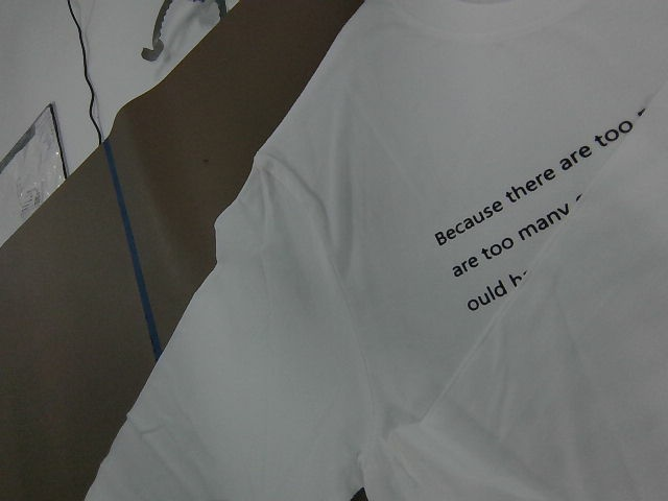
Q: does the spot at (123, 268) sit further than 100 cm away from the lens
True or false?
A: False.
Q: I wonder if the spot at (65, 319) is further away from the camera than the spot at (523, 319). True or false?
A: True.
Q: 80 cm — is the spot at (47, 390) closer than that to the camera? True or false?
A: True.
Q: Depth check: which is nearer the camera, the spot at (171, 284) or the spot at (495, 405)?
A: The spot at (495, 405).
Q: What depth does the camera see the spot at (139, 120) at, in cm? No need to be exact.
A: 50 cm.
